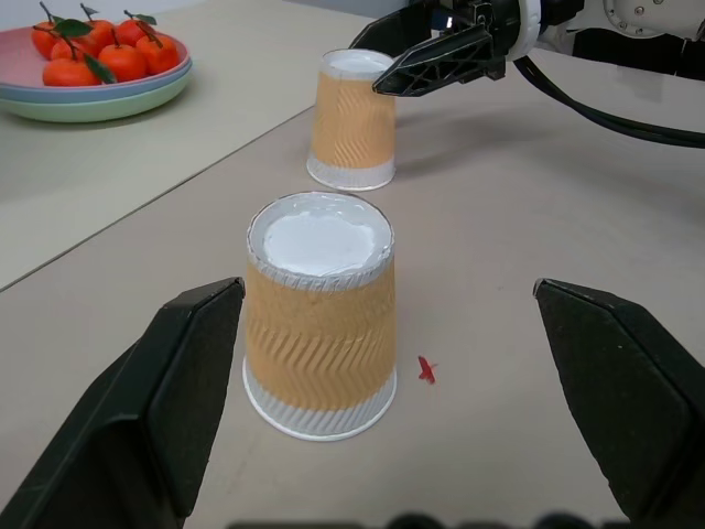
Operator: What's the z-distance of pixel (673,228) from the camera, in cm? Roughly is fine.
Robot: Approximately 31 centimeters.
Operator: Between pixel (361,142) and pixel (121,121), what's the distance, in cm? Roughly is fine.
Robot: It comes to 25 centimeters.
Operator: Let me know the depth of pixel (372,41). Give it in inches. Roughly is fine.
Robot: 13 inches.
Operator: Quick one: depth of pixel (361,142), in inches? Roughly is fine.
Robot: Close to 13 inches.
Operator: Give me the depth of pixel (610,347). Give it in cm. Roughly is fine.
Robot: It's roughly 7 centimeters from the lens.
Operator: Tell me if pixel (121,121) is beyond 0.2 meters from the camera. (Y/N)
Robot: Y.
